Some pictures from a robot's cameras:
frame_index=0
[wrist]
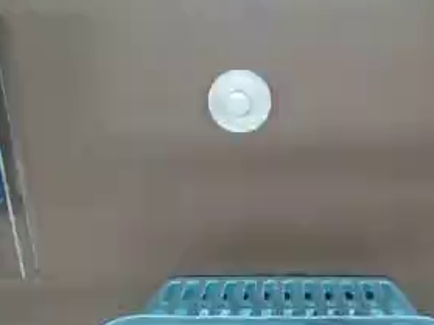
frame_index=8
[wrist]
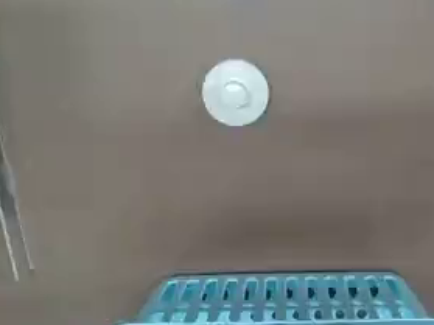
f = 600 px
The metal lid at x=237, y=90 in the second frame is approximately 2.4 inches in width.
